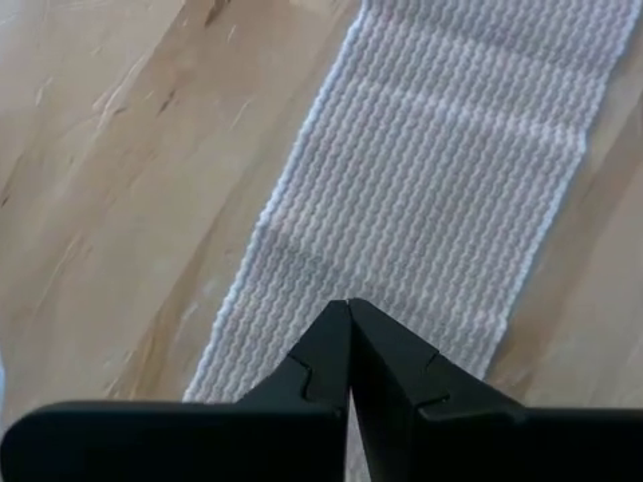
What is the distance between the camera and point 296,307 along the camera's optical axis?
0.122 m

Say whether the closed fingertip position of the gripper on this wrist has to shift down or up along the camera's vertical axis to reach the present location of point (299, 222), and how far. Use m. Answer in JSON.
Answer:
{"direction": "up", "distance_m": 0.025}

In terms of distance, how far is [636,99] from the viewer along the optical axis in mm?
129

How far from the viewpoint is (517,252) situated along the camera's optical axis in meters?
0.125

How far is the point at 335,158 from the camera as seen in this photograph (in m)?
0.126

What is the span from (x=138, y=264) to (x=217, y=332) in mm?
30

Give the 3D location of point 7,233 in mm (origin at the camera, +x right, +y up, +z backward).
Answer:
(-93, 2, -123)

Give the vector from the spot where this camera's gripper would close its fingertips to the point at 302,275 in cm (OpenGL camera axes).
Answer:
(-1.1, 1.0, -1.4)

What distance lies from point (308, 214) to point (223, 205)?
0.082ft

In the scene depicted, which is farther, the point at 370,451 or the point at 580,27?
the point at 580,27

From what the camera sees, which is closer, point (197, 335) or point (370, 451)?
point (370, 451)

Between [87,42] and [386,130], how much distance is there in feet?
0.308

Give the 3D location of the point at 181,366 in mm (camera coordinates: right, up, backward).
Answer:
(-40, -35, -121)

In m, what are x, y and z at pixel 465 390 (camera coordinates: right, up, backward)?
(0.021, -0.022, -0.063)

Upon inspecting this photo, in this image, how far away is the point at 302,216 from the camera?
12.5cm

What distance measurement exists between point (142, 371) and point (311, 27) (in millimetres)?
112

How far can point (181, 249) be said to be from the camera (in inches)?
4.86

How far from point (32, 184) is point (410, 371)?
4.72 inches

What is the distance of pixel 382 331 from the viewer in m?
0.086

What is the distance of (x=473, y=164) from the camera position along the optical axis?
127 mm

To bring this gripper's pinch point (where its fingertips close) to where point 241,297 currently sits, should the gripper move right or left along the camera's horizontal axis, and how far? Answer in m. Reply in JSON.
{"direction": "left", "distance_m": 0.028}

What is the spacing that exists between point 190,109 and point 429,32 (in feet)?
0.243

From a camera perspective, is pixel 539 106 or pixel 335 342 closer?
pixel 335 342

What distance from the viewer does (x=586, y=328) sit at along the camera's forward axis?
123mm

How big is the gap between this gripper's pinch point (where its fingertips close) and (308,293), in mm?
17
